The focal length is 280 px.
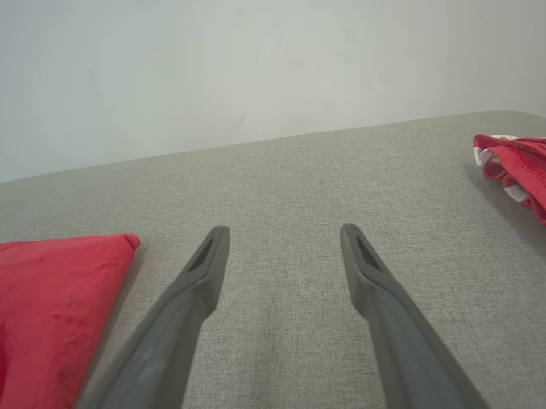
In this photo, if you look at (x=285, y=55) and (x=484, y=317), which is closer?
(x=484, y=317)

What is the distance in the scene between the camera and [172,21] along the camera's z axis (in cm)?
52.7

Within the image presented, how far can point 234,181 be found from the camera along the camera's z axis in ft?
1.058

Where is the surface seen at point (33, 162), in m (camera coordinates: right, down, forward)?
(-0.551, -0.097, 0.681)

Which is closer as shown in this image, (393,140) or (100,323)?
(100,323)

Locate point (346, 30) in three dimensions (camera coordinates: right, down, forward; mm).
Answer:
(130, -305, 500)

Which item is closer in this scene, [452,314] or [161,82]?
[452,314]

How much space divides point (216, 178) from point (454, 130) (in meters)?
0.305

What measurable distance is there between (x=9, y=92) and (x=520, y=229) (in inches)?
34.43

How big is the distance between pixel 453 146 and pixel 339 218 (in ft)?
0.596

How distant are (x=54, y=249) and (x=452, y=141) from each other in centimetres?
39.8

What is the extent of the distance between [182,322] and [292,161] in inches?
11.44

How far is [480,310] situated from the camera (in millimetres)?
148

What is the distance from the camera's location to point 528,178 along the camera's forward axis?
0.176m

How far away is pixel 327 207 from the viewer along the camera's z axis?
247mm

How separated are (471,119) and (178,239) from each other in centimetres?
41.3

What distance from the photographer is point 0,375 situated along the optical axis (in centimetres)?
15.7

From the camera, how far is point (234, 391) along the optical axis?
0.145 meters

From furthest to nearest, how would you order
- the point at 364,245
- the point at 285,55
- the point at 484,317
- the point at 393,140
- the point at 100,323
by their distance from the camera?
the point at 285,55, the point at 393,140, the point at 100,323, the point at 484,317, the point at 364,245

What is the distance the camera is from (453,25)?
474 mm

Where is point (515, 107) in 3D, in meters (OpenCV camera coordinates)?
(0.480, -0.195, 0.522)

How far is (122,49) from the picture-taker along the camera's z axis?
0.559 meters

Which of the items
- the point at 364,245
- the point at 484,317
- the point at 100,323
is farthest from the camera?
the point at 100,323
